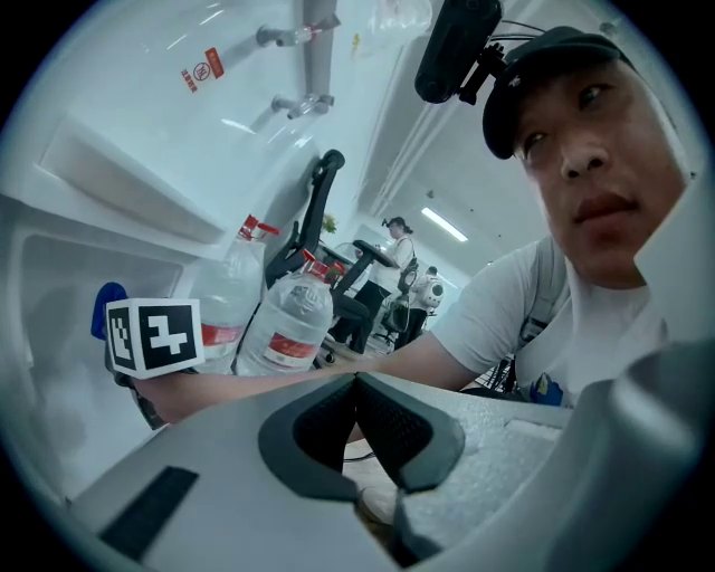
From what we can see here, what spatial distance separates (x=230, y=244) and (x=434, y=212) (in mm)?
3919

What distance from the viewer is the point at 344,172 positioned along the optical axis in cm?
158.4

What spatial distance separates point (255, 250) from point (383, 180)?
12.019ft

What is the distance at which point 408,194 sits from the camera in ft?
11.55

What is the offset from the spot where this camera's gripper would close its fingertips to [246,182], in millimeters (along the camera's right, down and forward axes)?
(-177, -211, 96)

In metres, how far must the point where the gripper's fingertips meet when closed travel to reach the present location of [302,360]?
0.50

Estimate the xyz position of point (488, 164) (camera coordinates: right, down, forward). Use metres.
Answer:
(2.236, -2.070, 2.076)

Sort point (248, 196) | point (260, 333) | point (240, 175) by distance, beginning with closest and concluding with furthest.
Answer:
point (240, 175) → point (248, 196) → point (260, 333)

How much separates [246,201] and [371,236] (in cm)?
463.7

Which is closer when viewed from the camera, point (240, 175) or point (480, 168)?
point (240, 175)

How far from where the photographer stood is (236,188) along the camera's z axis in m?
0.20

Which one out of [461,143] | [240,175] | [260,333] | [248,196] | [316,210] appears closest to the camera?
[240,175]

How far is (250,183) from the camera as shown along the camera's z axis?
0.705 ft

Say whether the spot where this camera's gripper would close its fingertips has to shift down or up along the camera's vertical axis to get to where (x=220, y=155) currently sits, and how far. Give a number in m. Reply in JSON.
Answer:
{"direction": "up", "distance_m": 0.213}

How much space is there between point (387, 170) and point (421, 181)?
2.539ft

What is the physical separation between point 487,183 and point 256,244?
3839 millimetres

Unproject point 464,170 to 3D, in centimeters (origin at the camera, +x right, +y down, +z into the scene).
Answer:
(196.3, -213.2, 244.9)

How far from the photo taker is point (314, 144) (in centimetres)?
77.3

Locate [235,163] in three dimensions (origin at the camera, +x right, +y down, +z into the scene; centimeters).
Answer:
(-16.5, -16.5, 16.9)

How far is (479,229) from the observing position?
11.642 feet

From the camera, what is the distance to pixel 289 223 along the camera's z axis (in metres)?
1.07

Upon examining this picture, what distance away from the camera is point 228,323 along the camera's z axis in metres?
0.34

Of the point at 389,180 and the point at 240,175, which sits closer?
the point at 240,175

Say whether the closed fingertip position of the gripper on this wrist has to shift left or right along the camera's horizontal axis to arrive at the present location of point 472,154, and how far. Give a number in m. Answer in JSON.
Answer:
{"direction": "right", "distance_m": 1.920}

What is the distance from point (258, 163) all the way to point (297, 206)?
0.94 m

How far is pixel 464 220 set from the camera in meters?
3.52

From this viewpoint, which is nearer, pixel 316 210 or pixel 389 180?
pixel 316 210
